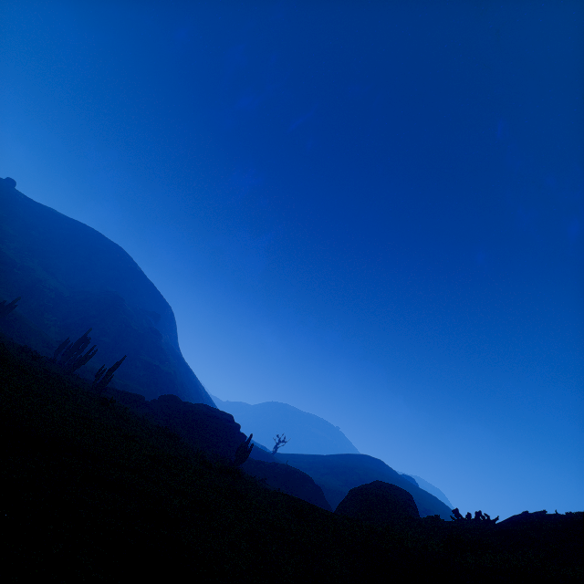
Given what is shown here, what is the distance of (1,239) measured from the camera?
70625 millimetres

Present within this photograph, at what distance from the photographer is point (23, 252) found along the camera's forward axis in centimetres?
7462

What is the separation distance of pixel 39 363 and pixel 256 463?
35.1 meters

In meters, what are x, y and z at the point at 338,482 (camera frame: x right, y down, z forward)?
(11.25, 45.53, 69.88)

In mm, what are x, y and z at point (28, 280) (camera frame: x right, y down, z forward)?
(-59165, -2563, 65625)

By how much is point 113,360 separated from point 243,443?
2122 inches

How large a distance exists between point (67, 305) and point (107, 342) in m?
14.0

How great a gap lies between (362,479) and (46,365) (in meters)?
74.2

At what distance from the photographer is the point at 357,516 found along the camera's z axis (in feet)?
63.2

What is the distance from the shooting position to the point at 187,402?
4175 cm

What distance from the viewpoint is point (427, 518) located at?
43.9 ft

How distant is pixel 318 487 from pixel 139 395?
96.8 ft

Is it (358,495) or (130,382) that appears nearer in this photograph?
(358,495)

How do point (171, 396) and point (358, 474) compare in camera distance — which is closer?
point (171, 396)

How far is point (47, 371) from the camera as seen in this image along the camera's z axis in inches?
688

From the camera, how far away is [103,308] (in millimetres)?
76562

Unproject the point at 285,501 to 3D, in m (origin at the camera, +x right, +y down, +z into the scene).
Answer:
(-0.25, 7.57, 10.55)

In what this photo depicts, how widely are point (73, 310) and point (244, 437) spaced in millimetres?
55320

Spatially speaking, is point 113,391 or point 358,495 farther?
point 113,391

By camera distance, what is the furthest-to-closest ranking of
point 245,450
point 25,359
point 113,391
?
point 113,391 > point 245,450 > point 25,359

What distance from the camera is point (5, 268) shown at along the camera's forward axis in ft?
205

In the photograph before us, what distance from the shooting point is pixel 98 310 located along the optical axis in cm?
7475

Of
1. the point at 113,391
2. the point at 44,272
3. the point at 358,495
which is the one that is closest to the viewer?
the point at 358,495
